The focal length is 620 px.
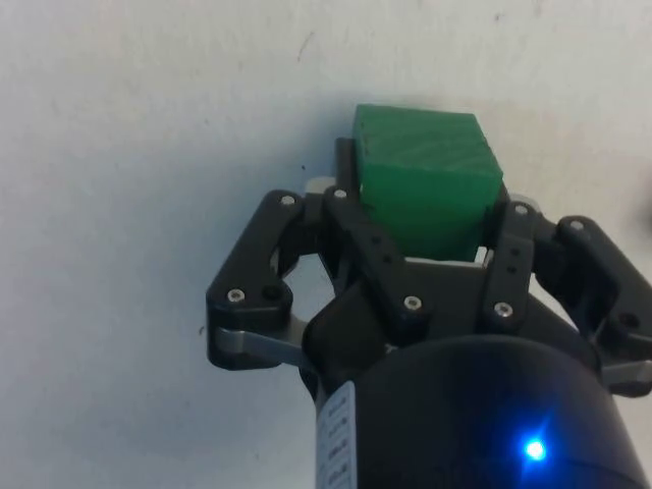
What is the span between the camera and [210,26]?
26.6 centimetres

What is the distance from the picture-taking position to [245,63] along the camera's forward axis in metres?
0.275

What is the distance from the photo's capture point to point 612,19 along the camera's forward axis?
268 millimetres

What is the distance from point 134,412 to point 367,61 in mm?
277

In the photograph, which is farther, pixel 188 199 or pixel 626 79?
pixel 188 199

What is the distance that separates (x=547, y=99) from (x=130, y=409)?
31.5cm

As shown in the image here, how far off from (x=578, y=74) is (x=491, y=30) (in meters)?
0.047

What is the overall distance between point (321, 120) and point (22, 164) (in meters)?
0.147

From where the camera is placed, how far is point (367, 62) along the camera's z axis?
0.905 feet

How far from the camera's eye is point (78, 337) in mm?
373

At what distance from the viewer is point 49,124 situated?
0.956ft

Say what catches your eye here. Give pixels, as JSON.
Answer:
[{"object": "green block", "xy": [428, 183]}]

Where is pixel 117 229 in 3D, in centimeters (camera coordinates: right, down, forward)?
(-11.1, -1.4, 32.7)

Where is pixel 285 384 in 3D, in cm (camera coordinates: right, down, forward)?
(-2.8, 8.4, 40.3)

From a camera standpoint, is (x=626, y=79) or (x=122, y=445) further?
(x=122, y=445)

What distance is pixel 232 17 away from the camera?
26.3cm

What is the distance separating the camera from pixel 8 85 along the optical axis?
0.279m

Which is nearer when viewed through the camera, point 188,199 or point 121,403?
point 188,199
